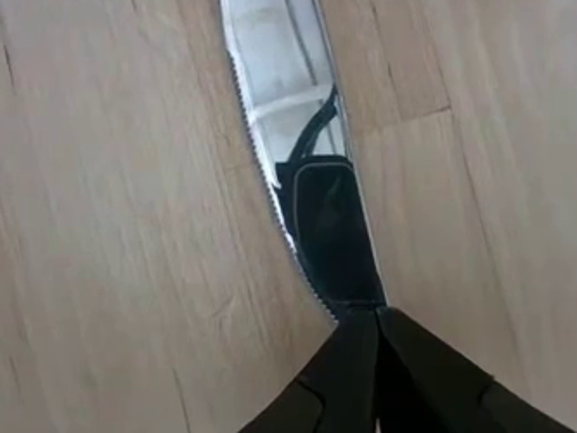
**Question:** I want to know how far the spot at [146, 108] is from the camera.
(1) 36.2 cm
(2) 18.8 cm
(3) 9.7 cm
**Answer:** 3

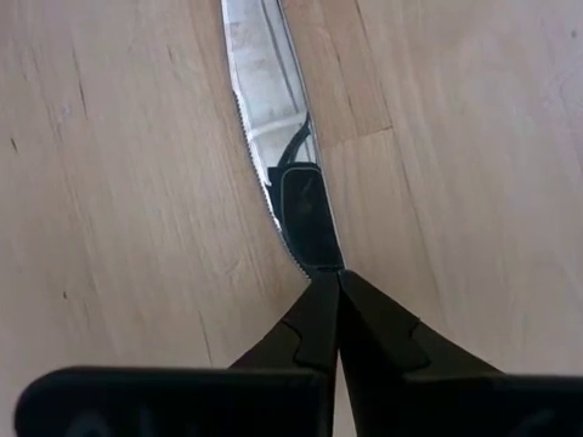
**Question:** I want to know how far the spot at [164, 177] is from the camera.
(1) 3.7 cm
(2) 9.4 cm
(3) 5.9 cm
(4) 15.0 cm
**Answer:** 2

